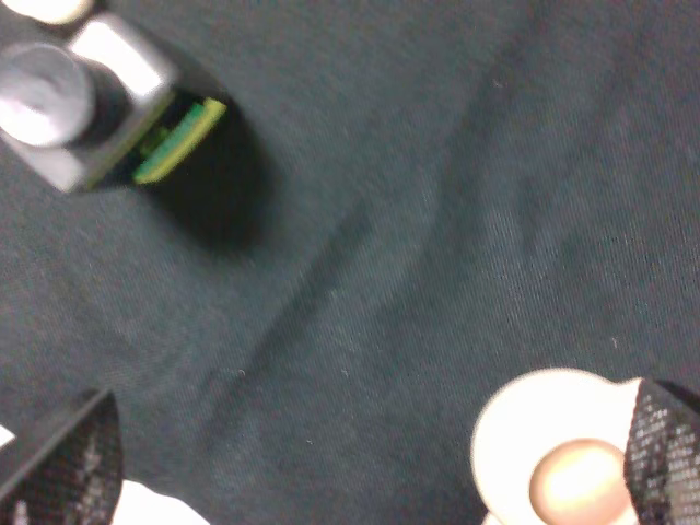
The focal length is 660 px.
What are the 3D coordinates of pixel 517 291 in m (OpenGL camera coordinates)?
(0.086, -0.014, -0.345)

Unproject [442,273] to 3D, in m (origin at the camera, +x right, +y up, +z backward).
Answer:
(0.047, -0.005, -0.344)

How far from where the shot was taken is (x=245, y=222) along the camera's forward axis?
13.50 inches

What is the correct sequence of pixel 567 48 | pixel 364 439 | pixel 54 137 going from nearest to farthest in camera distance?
pixel 54 137 < pixel 567 48 < pixel 364 439

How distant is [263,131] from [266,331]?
0.10 m

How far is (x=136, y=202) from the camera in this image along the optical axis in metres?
0.34

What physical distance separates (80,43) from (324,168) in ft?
0.44

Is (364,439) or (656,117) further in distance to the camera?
(364,439)

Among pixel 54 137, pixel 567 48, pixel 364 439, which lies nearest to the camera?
pixel 54 137

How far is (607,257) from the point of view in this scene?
0.34m

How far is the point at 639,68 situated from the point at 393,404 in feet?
0.68

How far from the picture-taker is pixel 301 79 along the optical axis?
332 mm

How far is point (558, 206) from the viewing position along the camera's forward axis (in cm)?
33.8

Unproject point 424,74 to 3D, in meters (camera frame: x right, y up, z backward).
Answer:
(0.036, 0.093, -0.330)

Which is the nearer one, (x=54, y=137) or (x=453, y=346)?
(x=54, y=137)

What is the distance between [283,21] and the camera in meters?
0.33

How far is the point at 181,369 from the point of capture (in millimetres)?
356

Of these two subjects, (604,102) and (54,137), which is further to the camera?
(604,102)

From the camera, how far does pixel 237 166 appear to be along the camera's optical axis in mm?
339

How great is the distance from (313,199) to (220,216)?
1.92 inches

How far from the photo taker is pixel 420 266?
34.4 centimetres

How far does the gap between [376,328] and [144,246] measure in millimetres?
128

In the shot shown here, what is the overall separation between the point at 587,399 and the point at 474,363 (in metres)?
0.07
